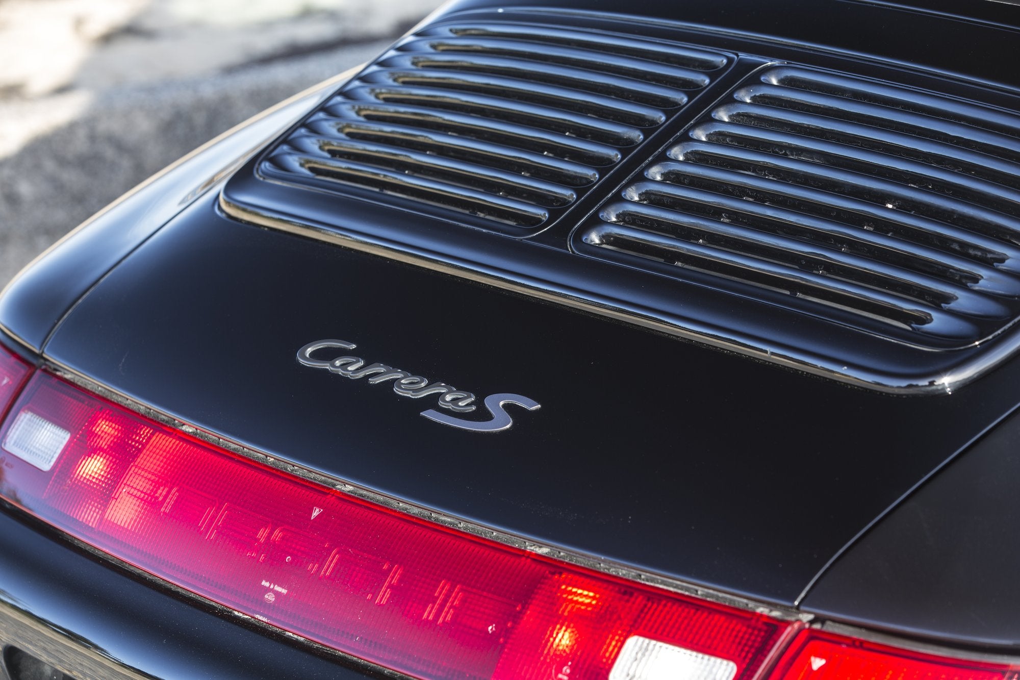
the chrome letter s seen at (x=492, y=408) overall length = 8.3 cm
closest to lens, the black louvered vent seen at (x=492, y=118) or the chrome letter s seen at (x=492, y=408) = the chrome letter s
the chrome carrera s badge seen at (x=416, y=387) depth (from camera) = 113.0 cm
